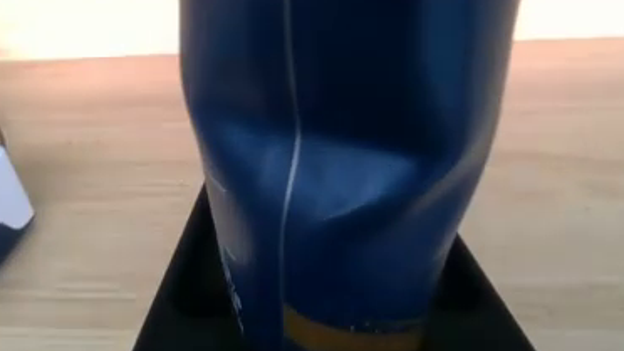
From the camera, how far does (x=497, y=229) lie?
1.293 feet

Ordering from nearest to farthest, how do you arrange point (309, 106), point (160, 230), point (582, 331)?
point (309, 106)
point (582, 331)
point (160, 230)

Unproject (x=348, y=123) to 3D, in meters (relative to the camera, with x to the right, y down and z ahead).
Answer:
(0.003, -0.005, 0.054)

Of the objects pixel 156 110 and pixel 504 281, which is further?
pixel 156 110

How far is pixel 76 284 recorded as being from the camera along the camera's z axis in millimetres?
360

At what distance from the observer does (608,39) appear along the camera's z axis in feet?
2.002

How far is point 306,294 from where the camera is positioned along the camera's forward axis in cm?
6.4

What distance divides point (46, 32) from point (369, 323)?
68.0cm

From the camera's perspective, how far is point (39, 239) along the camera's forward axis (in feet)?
1.297

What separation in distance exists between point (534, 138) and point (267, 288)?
0.454 meters

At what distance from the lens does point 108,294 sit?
0.352m

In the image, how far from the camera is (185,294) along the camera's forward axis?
0.271 feet

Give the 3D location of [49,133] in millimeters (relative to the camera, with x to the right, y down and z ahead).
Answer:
(-256, -41, 516)

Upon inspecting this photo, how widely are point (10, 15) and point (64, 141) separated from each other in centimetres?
23.1

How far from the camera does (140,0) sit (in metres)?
0.609

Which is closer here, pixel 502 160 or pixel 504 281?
pixel 504 281

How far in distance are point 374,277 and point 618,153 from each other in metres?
0.461

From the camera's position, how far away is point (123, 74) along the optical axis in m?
0.606

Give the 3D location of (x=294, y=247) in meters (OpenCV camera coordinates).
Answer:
(-0.002, 0.008, 0.061)

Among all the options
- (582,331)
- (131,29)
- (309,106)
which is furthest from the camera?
(131,29)

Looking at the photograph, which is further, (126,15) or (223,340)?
(126,15)

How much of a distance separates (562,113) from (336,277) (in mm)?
499

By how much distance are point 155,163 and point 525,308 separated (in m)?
0.306
